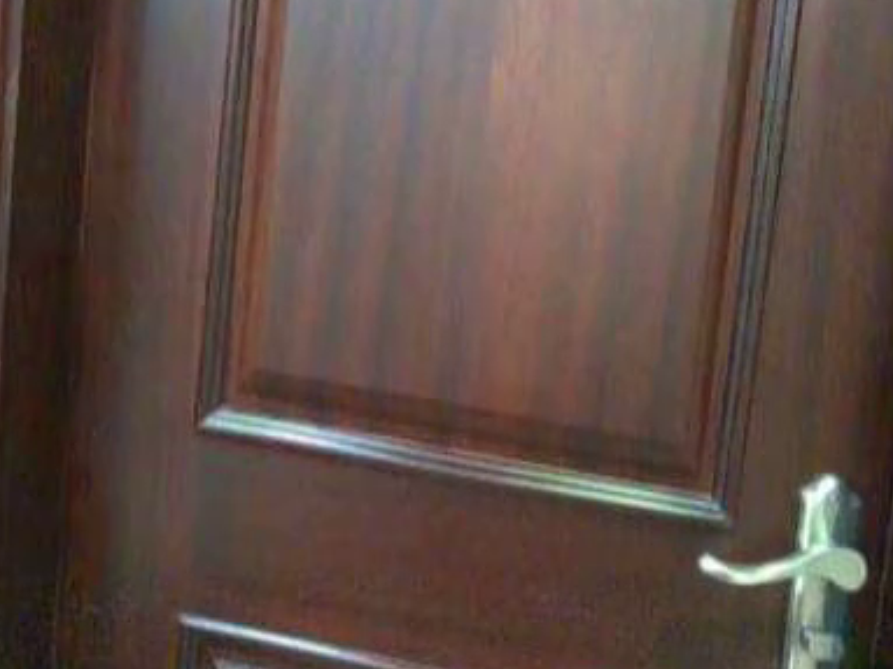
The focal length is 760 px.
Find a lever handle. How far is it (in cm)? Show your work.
Position in the image: (840, 565)
Edges: (700, 568), (866, 568)
Apparent span = 866 - 700 = 166 px
Physical span ≈ 11.5 cm
Depth = focal length · physical span / apparent span = 760 · 11.5 / 166 = 52.7 cm
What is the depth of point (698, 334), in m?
0.59
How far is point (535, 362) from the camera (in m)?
0.60
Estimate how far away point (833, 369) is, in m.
0.57
